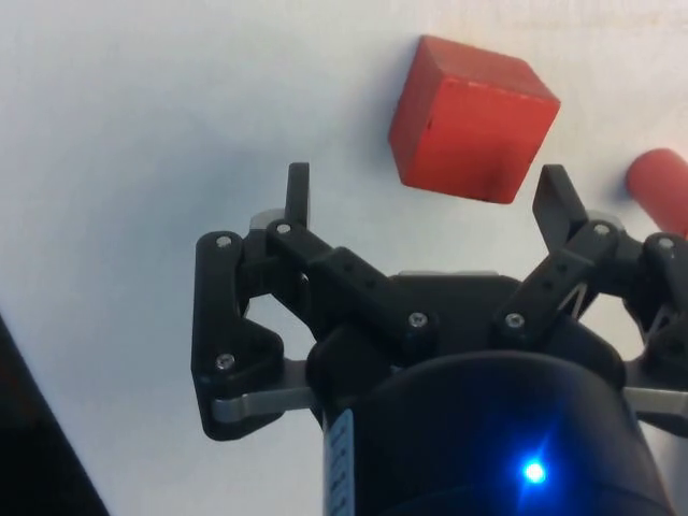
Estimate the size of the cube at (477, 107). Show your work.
Real size ≈ 6.5 cm
Edge pixels: (452, 195), (493, 53)
Apparent size = √((493 − 452)² + (195 − 53)²) = 148 px
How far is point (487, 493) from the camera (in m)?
0.10
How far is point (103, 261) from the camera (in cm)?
34.5
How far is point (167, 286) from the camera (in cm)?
35.7
